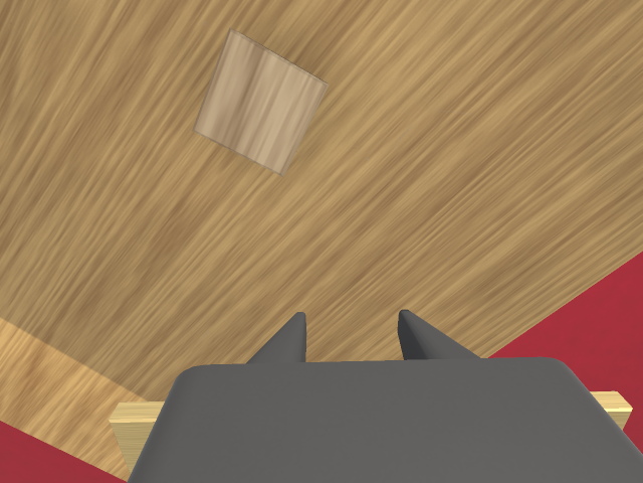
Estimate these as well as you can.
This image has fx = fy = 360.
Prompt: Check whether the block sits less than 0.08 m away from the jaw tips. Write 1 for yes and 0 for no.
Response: 0

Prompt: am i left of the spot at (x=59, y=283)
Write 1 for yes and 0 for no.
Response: 0

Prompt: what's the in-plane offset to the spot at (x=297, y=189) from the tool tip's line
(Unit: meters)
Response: Left by 0.026 m / up by 0.021 m.

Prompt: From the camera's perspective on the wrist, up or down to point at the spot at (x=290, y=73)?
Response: Up.

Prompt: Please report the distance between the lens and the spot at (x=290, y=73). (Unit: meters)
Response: About 0.152 m.

